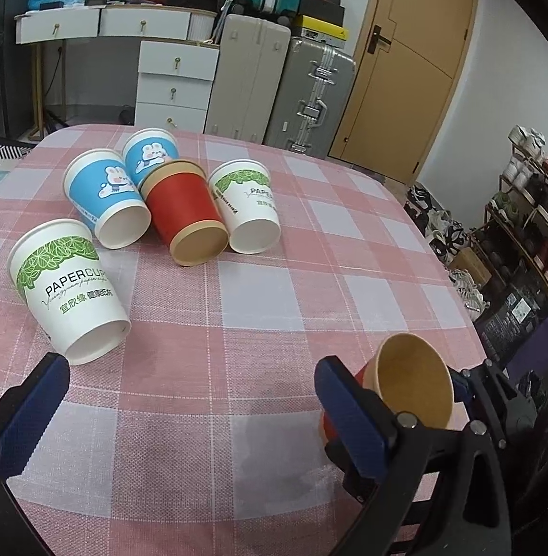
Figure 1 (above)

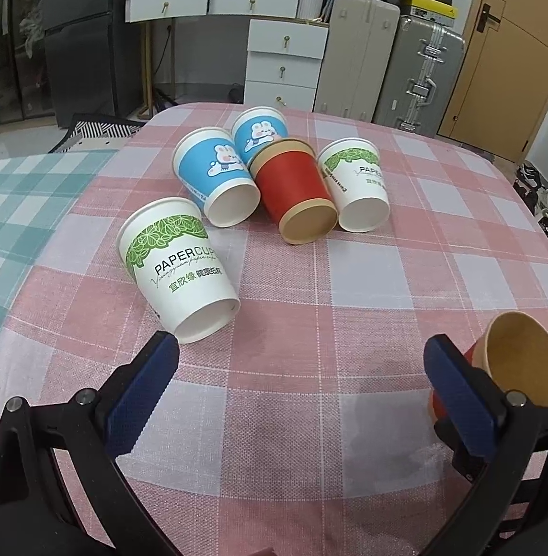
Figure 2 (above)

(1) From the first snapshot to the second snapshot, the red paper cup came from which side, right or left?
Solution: Left.
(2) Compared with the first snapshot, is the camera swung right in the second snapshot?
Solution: No.
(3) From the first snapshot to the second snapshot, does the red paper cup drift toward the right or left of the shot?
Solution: Right.
